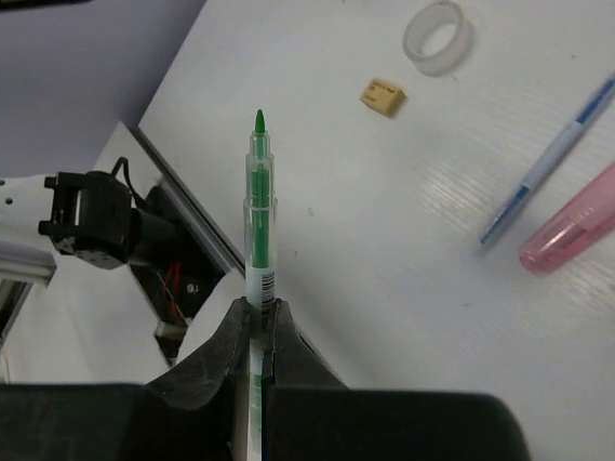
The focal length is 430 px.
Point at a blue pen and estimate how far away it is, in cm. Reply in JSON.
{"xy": [567, 137], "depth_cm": 26.6}
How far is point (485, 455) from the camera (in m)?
0.031
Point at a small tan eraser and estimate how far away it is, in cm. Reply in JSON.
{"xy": [383, 96], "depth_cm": 35.8}
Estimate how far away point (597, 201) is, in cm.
24.5
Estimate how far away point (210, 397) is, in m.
0.066
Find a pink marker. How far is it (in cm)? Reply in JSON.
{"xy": [579, 224], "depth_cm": 24.8}
